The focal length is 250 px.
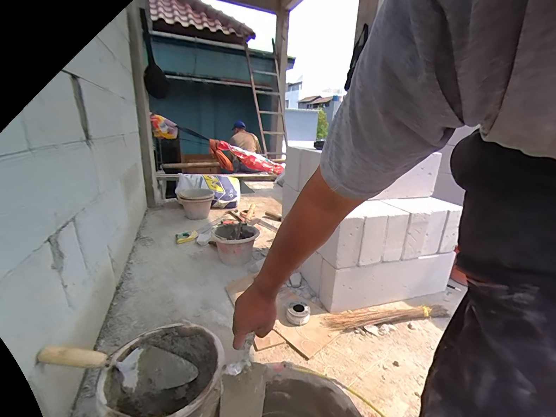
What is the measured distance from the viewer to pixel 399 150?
0.246 meters

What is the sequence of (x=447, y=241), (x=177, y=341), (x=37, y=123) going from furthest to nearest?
(x=447, y=241)
(x=37, y=123)
(x=177, y=341)

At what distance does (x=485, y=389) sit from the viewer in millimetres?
273

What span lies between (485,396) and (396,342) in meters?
0.677

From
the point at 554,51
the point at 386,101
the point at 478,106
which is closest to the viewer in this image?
the point at 554,51

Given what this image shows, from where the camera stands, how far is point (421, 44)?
0.590ft

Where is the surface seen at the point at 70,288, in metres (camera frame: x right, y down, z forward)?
(-0.547, 0.213, 0.670)

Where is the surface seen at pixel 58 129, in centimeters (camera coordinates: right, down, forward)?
(-68.1, -24.5, 78.6)

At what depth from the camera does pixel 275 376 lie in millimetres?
546

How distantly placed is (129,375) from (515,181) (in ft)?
2.595

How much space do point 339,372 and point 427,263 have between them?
2.048ft

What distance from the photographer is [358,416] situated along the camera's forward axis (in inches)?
17.90

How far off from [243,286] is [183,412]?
628 mm

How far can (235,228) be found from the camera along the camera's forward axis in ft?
4.753

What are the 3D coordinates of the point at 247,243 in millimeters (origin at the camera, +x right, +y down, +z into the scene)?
(-155, 180, 1288)

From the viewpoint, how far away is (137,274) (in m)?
1.206

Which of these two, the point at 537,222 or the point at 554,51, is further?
the point at 537,222

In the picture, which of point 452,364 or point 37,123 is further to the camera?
point 37,123

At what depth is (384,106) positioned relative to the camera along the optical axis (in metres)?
0.227

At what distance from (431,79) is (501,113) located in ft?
0.197

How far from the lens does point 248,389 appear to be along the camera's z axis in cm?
49.4

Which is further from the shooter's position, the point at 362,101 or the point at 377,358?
the point at 377,358

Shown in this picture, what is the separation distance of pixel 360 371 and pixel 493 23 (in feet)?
2.833
